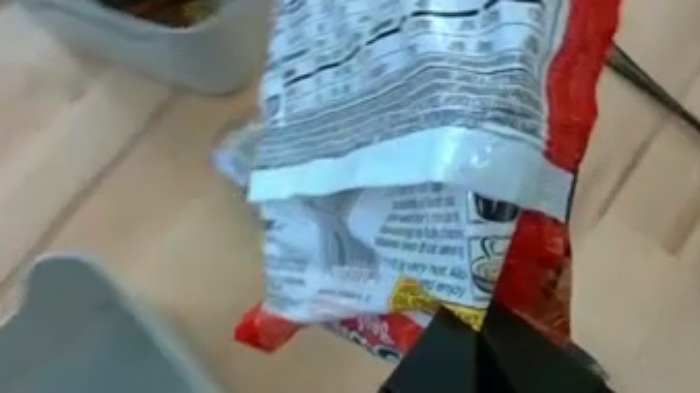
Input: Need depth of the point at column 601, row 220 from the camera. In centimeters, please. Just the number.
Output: 34.2
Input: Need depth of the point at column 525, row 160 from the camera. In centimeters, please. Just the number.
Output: 9.5
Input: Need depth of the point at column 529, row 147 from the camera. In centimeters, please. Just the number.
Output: 9.5
